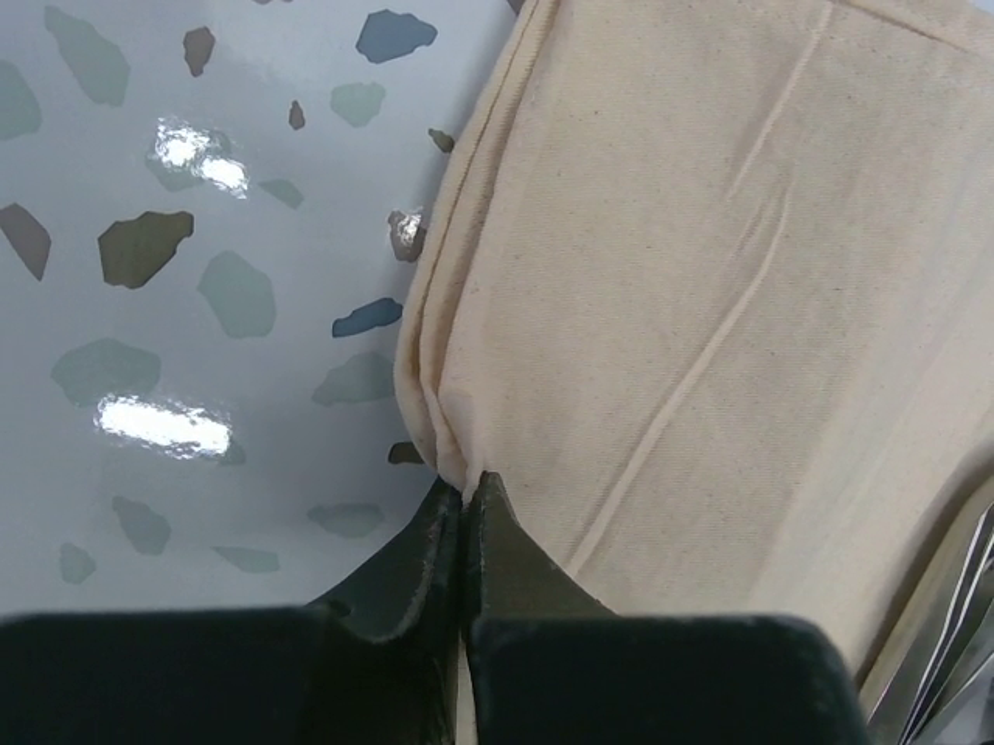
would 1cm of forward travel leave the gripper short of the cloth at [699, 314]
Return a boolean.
true
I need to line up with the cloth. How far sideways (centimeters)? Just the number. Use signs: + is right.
+5.7
